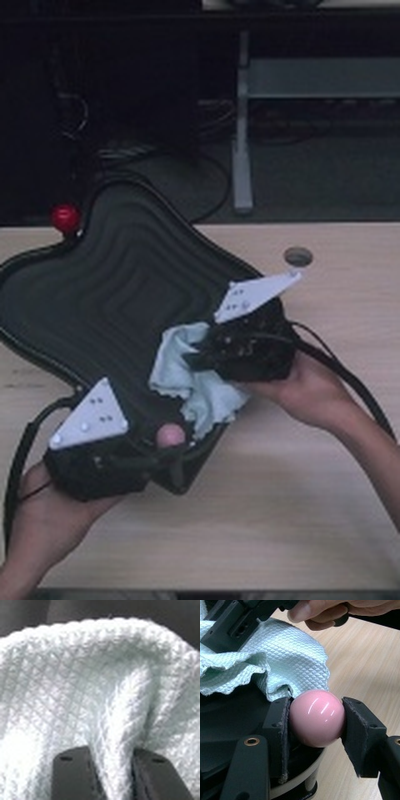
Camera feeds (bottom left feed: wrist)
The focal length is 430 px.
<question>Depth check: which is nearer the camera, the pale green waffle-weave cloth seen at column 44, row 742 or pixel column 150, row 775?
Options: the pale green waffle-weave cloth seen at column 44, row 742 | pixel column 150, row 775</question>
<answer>pixel column 150, row 775</answer>
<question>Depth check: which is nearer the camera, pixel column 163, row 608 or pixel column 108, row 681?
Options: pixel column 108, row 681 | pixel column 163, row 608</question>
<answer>pixel column 108, row 681</answer>
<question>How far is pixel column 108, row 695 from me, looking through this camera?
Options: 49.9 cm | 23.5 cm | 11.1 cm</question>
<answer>11.1 cm</answer>
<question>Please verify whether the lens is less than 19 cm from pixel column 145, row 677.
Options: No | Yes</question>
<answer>Yes</answer>
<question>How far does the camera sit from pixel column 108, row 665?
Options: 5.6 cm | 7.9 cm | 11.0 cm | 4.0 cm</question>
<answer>11.0 cm</answer>
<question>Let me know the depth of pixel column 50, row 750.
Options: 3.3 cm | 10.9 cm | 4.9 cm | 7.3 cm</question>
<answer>10.9 cm</answer>
